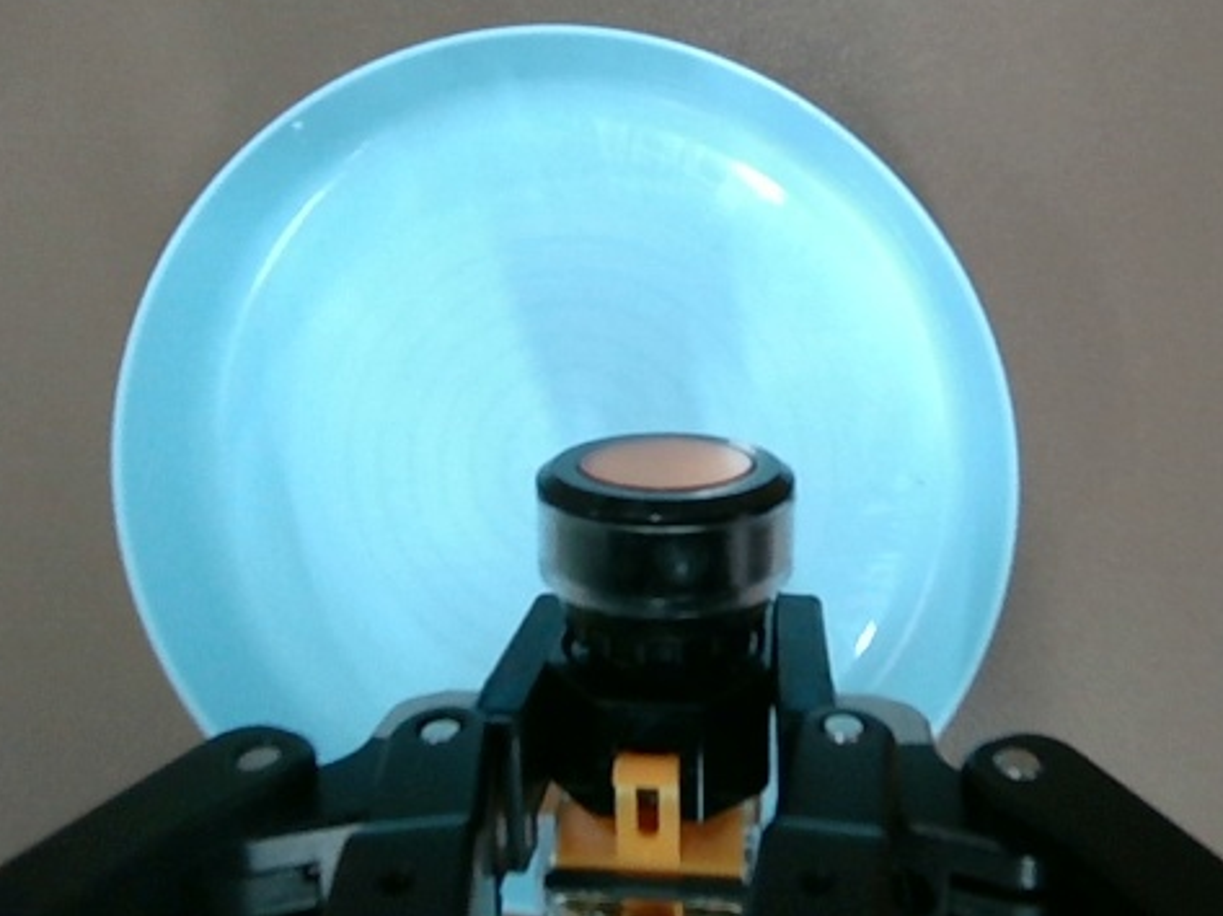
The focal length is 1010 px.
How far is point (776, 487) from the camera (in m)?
0.14
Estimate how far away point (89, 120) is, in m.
0.22
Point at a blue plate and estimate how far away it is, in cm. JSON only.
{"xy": [523, 244], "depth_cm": 21.4}
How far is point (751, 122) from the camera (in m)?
0.20
